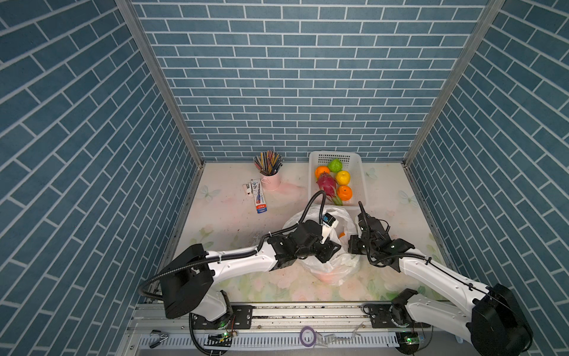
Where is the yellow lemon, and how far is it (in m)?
(343, 176), 1.080 m
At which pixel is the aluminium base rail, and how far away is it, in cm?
(334, 330), 73.1 cm
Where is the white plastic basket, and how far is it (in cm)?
(352, 162), 116.1 cm
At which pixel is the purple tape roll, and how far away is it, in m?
(305, 328), 0.739 m
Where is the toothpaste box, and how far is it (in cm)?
(258, 193), 107.9 cm
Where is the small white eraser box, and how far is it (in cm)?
(247, 190), 108.2 cm
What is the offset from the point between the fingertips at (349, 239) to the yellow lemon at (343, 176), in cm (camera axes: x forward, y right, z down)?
21.1, 2.1, -25.5
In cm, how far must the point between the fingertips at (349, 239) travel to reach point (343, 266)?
11.2
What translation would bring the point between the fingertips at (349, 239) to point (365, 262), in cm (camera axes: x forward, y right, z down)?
0.8, 6.9, 9.5
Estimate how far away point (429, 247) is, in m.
0.927
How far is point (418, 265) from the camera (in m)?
0.546
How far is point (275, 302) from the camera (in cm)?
79.0
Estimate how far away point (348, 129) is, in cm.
110.6
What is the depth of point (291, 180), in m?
1.163
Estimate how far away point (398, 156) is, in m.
1.256
